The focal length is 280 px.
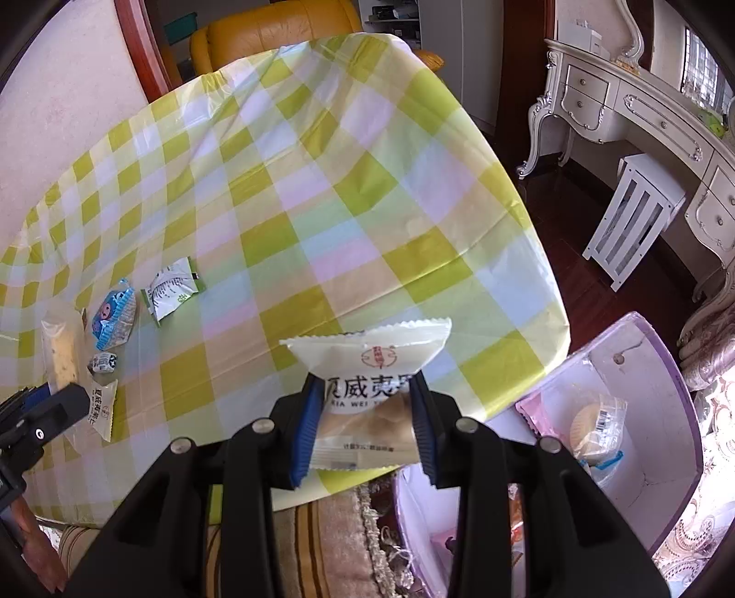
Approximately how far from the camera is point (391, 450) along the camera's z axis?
0.366 feet

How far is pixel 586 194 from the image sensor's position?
116.8 cm

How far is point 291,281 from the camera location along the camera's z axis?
23.5cm

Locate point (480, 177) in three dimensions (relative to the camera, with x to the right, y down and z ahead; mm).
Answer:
(90, -99, 196)

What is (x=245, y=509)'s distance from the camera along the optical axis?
1.82 inches

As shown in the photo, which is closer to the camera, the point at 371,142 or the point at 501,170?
the point at 501,170

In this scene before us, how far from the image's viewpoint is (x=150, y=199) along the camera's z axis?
1.150 feet

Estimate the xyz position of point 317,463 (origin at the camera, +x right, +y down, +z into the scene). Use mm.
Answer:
(-22, 71, 110)

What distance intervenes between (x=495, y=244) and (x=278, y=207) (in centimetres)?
22.4

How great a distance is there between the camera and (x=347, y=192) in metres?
0.279

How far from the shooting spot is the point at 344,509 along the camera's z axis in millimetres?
152

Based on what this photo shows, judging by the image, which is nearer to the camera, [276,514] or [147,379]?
[276,514]

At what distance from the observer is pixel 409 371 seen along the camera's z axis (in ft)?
0.333

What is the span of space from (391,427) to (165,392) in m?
0.202

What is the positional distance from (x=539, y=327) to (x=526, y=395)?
0.117 m

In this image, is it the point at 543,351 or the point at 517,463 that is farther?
the point at 543,351

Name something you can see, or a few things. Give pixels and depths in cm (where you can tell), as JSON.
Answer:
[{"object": "white snack packet", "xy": [367, 363], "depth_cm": 9.6}, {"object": "cookie", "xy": [64, 352]}, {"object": "purple-rimmed box", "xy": [692, 414]}, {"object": "white stool", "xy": [636, 215]}]

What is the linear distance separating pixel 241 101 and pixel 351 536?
58.3 centimetres
